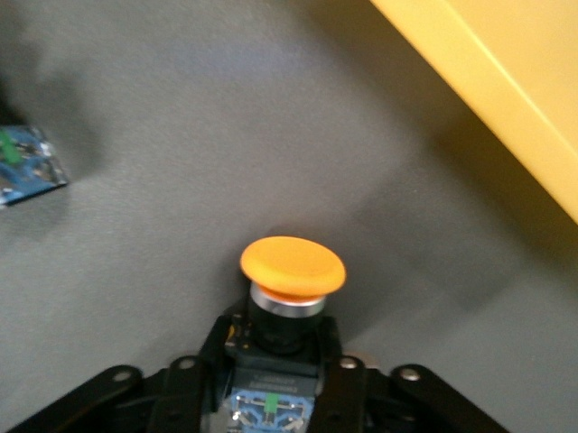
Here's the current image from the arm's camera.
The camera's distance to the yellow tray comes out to 0.131 m.
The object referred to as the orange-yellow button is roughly 0.039 m long.
